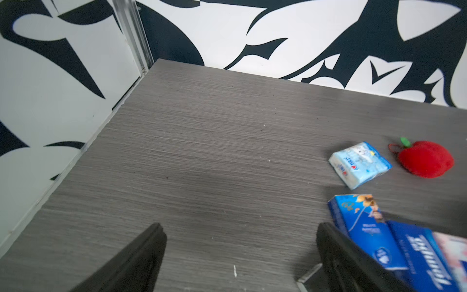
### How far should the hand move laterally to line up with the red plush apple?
right 29.9 centimetres

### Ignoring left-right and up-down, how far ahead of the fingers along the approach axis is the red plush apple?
15.6 centimetres

